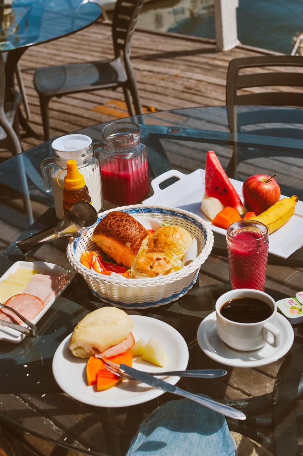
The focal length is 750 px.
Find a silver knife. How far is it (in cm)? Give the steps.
Pixel: (184, 393)
Opposite edges: (120, 366), (245, 418)
Apparent span = sqrt((245 - 120)^2 + (418 - 366)^2) = 135 px
Real span: about 19.0 cm
Depth = focal length * real span / apparent span = 750 * 19.0 / 135 = 105.6 cm
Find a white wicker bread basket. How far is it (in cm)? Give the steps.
Pixel: (147, 285)
Opposite edges: (87, 283), (213, 239)
Apparent span = sqrt((213 - 87)^2 + (283 - 239)^2) = 133 px
Real span: about 22.0 cm
Depth = focal length * real span / apparent span = 750 * 22.0 / 133 = 124.1 cm
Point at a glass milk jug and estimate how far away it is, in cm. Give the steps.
Pixel: (83, 165)
Opposite edges: (62, 216), (69, 134)
Apparent span = sqrt((69 - 62)^2 + (216 - 134)^2) = 82 px
Real span: about 16.0 cm
Depth = focal length * real span / apparent span = 750 * 16.0 / 82 = 146.3 cm
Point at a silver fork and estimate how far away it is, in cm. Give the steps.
Pixel: (179, 373)
Opposite edges: (105, 367), (225, 374)
Apparent span = sqrt((225 - 105)^2 + (374 - 367)^2) = 120 px
Real span: about 17.4 cm
Depth = focal length * real span / apparent span = 750 * 17.4 / 120 = 108.7 cm
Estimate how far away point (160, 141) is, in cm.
189.1
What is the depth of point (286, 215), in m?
1.383
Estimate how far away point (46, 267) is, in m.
1.353
